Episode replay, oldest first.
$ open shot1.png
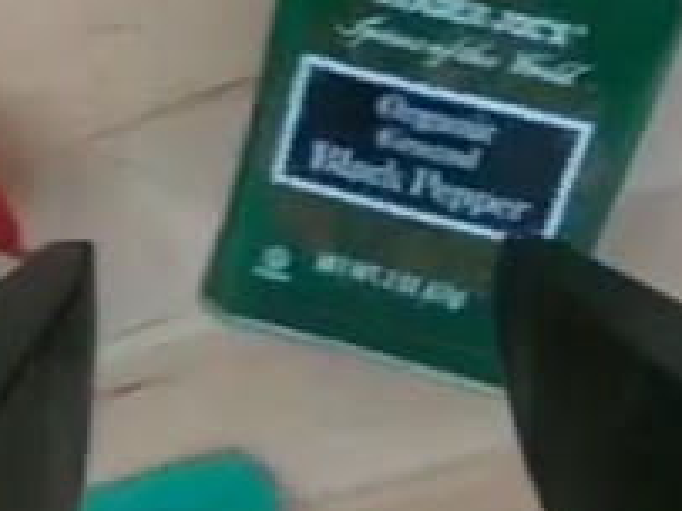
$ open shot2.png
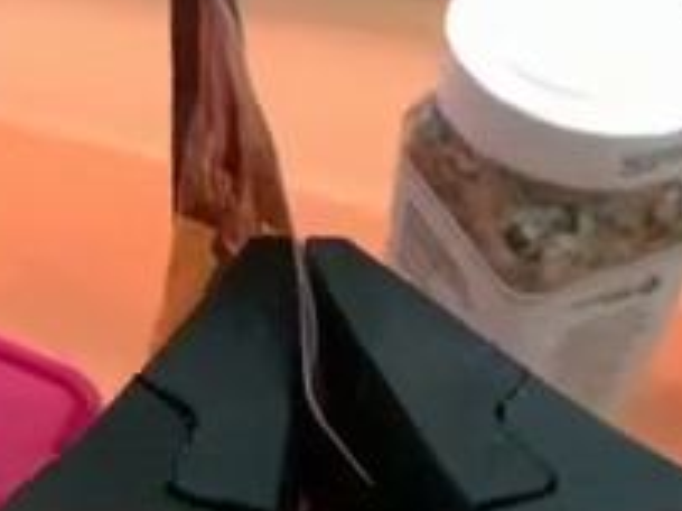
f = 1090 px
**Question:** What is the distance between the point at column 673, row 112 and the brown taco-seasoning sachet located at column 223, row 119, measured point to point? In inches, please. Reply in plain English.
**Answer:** The estimated distance from the brown taco-seasoning sachet located at column 223, row 119 to the point at column 673, row 112 is 3.2 in.

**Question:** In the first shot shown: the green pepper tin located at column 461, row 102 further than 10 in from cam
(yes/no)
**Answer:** no

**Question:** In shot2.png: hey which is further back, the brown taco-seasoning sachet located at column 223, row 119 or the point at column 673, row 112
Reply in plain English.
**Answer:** Comparing the brown taco-seasoning sachet located at column 223, row 119 with the point at column 673, row 112, the object at greater depth is the point at column 673, row 112.

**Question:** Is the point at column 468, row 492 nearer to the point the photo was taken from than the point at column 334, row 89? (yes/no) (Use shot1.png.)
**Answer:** no

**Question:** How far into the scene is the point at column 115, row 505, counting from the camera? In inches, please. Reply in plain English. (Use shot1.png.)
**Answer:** The distance from the camera to the point at column 115, row 505 is 9.7 in.

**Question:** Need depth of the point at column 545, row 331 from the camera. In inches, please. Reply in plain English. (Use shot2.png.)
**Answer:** The z-distance from the camera to the point at column 545, row 331 is 7.6 in.

